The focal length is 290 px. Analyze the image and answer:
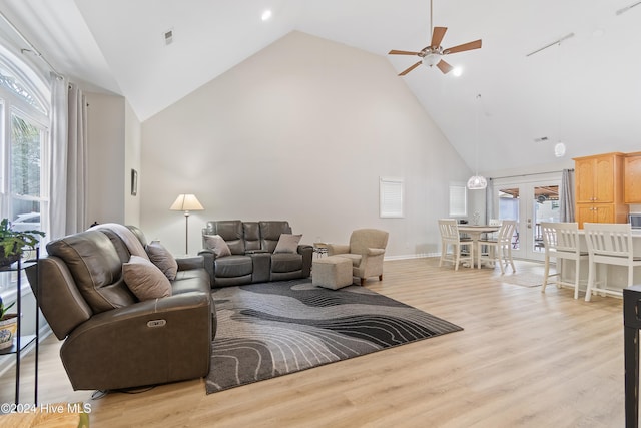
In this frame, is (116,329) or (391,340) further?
(391,340)

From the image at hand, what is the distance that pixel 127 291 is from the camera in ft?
7.06

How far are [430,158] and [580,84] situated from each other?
3.38m

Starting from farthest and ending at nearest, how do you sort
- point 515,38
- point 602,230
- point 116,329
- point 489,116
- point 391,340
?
point 489,116
point 515,38
point 602,230
point 391,340
point 116,329

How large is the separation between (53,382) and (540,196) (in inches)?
369

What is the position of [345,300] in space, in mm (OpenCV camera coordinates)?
(333, 1169, 3912)

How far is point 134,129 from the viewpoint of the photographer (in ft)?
15.0

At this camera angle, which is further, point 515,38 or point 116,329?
point 515,38

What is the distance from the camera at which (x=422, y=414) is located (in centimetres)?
171

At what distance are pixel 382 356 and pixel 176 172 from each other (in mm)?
4812

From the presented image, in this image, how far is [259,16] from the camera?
4.55 metres

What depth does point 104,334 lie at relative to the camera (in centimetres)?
176

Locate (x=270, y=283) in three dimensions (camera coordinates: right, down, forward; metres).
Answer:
(-0.83, 1.16, 4.84)

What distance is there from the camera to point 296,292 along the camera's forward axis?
4.29 meters

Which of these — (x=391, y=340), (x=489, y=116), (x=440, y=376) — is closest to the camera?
(x=440, y=376)

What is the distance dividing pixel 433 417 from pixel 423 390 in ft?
0.86

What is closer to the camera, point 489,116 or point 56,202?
point 56,202

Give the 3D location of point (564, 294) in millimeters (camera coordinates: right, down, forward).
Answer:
(3596, 1182, 4250)

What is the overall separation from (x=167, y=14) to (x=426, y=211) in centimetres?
701

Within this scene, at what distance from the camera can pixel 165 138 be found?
17.5ft

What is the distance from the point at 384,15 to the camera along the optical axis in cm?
563

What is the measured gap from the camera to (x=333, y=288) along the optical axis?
14.4 feet

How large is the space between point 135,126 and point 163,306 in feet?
12.9
